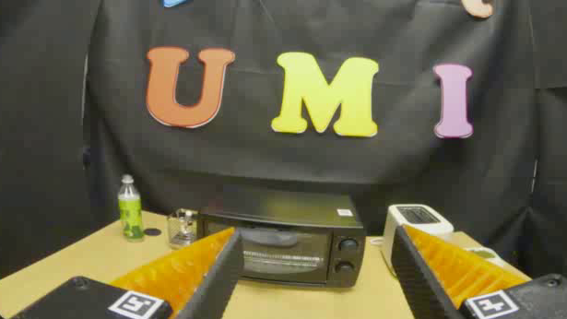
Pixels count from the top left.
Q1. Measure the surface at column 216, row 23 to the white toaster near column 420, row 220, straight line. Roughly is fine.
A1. My estimate is 96 cm.

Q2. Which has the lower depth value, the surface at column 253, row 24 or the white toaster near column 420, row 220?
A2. The white toaster near column 420, row 220 is in front.

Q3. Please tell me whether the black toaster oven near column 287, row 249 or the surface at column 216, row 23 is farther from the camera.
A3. The surface at column 216, row 23, I'd say.

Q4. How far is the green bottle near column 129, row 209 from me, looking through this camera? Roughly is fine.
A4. The green bottle near column 129, row 209 sits about 70 cm away.

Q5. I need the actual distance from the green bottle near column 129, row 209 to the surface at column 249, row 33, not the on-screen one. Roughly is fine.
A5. About 75 cm.

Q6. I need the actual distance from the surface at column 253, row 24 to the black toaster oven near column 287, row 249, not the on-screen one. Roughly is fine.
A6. Looks like 83 cm.

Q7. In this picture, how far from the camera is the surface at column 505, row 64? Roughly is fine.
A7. 88 cm or so.

